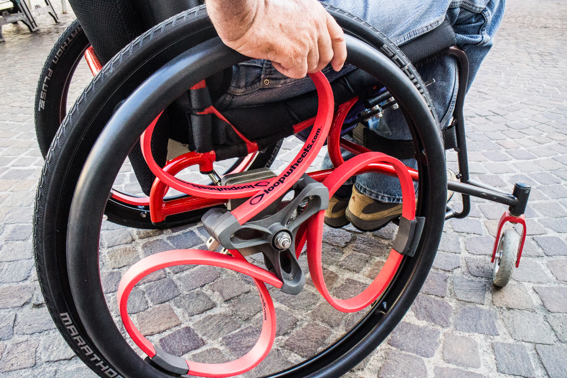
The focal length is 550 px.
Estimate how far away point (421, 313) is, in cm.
114.4
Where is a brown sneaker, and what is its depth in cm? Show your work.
Pixel: (370, 212)
Edge pixels: (346, 209), (401, 214)
Size in pixels = sqrt((401 - 346)^2 + (214 - 209)^2) = 55 px
Actual size ≈ 13.2 cm
Depth = focal length * actual size / size in pixels = 550 * 13.2 / 55 = 132.0 cm
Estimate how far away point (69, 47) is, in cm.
106.4
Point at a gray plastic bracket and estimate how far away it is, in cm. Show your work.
Pixel: (270, 228)
Edge pixels: (227, 248), (328, 206)
Size in pixels = sqrt((328 - 227)^2 + (248 - 206)^2) = 109 px
Actual size ≈ 17.2 cm
Depth = focal length * actual size / size in pixels = 550 * 17.2 / 109 = 86.8 cm
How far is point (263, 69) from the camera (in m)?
0.816
